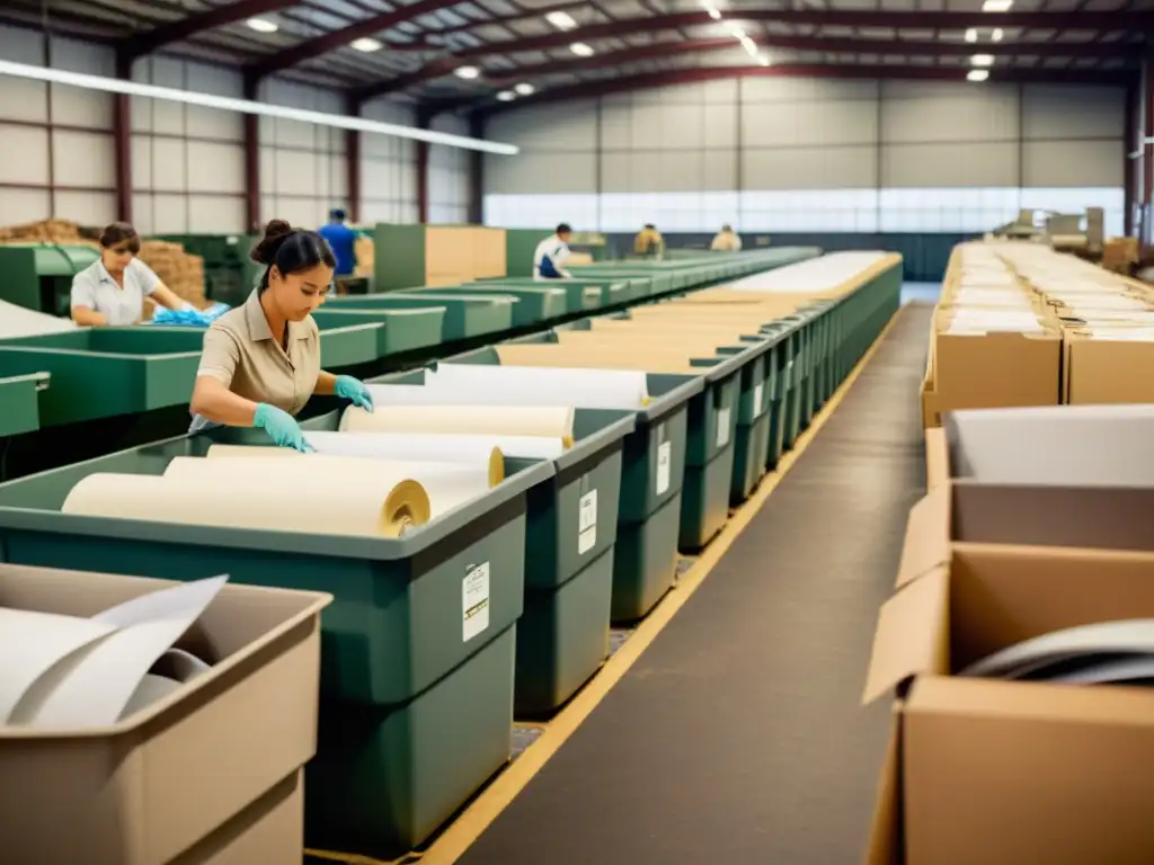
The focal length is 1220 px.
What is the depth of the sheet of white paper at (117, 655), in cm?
164.3
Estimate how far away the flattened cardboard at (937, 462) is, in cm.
217.1
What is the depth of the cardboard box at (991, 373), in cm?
335.5
